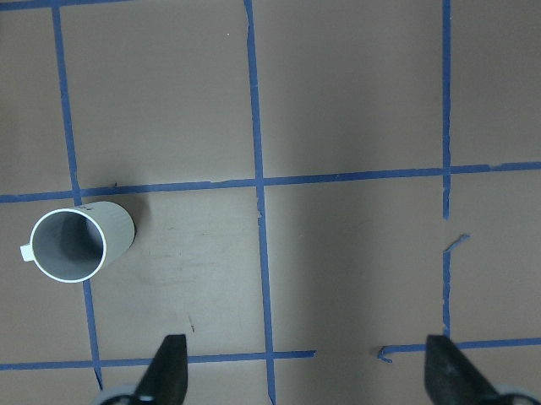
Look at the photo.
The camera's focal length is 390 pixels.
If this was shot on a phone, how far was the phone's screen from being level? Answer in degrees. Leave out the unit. 7
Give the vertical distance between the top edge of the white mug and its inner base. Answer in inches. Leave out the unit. 3.6
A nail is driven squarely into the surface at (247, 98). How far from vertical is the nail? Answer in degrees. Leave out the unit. 0
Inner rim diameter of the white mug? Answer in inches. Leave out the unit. 3.1
